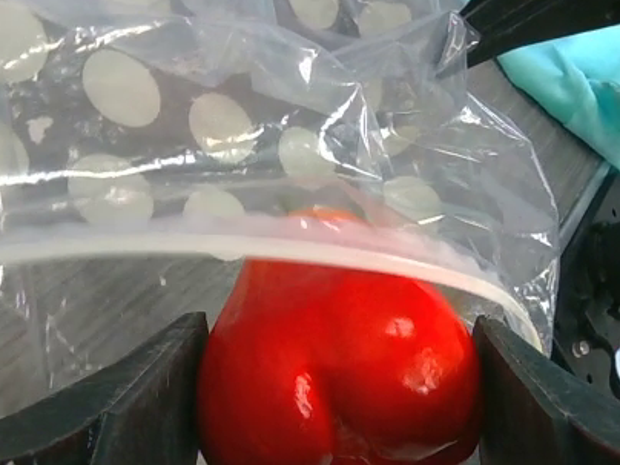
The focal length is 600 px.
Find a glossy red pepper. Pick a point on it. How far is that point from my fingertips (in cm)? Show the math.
Where the fingertips would meet: at (335, 330), depth ≈ 14.9 cm
Glossy red pepper: at (338, 385), depth ≈ 11.1 cm
Forward = object depth - fingertip depth = 11.1 - 14.9 = -3.8 cm
Right of the fingertips ≈ 0.1 cm
Down from the fingertips ≈ 0.6 cm
Straight-line distance = sqrt(forward^2 + right^2 + down^2) = sqrt((-3.8)^2 + 0.1^2 + 0.6^2) = 3.8 cm
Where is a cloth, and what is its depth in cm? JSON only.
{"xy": [583, 79], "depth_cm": 41.0}
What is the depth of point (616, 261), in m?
0.39
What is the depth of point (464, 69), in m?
0.23
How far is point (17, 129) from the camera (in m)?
0.18
